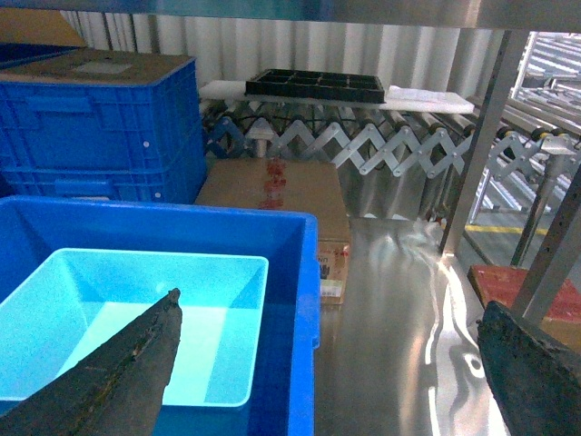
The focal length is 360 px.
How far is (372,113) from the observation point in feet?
3.90

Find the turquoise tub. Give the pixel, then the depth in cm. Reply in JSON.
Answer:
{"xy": [136, 301], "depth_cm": 58.4}

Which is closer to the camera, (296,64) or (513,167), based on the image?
(513,167)

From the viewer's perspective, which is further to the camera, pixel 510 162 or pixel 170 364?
pixel 510 162

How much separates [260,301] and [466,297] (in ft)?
2.17

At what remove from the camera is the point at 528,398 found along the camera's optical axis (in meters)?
0.08

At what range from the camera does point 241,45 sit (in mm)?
1567

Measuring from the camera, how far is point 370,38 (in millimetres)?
1540

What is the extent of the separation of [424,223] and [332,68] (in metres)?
0.86

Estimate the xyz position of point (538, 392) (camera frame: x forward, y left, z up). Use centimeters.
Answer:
(7.7, -5.2, -3.6)

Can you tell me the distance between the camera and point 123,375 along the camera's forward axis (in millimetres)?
73

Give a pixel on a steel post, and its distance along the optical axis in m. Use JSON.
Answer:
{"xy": [477, 137], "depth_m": 0.897}

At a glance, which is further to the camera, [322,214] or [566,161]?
[566,161]

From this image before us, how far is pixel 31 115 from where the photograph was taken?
642mm

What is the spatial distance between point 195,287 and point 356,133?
0.76 metres

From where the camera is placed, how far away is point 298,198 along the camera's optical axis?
936 millimetres

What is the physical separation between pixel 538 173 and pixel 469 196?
40.8 centimetres

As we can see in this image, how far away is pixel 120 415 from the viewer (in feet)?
0.24

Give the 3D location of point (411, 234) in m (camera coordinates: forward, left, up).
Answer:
(1.132, -0.365, -0.026)
